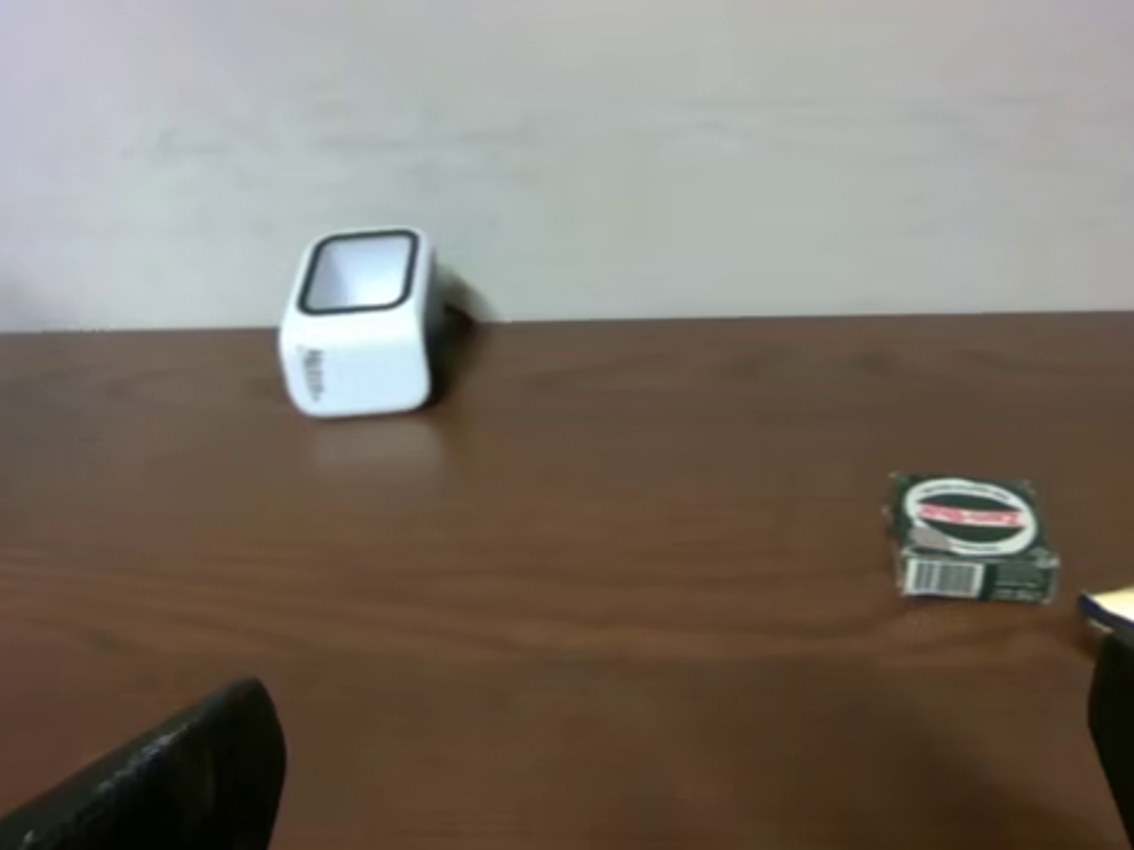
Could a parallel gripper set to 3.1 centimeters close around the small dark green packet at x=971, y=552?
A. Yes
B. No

B.

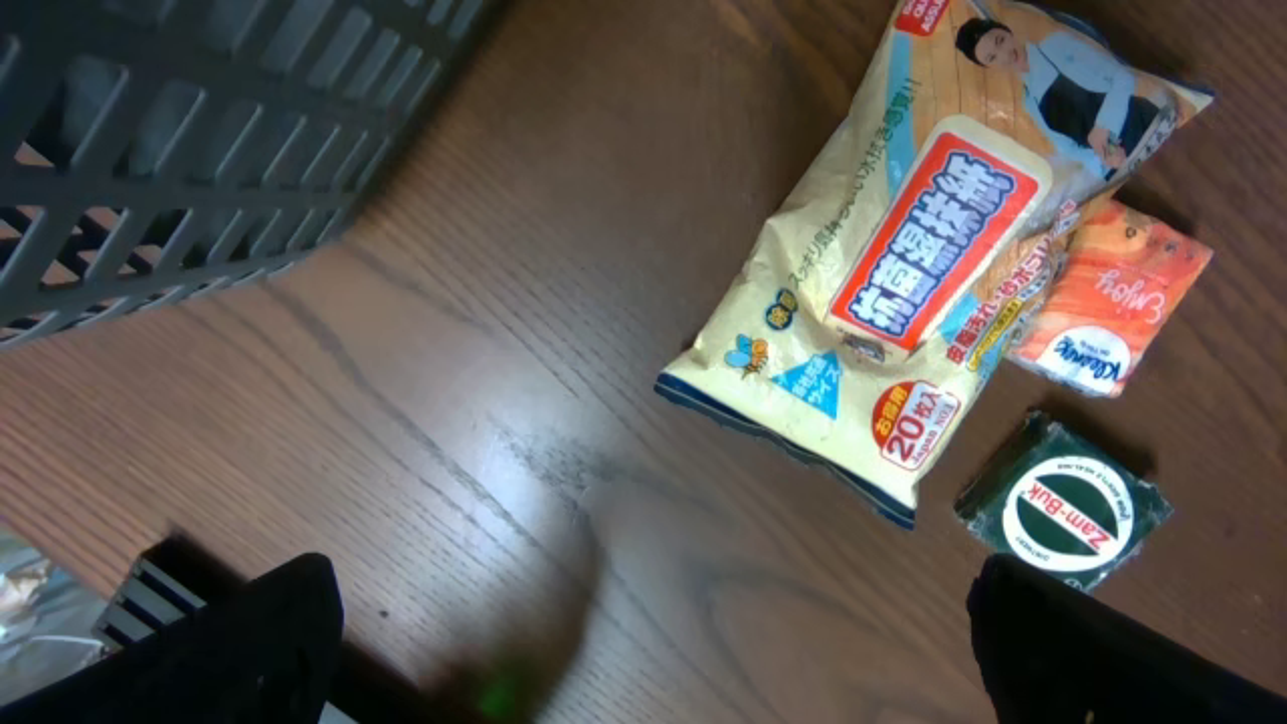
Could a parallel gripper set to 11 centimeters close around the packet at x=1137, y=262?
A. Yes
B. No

A.

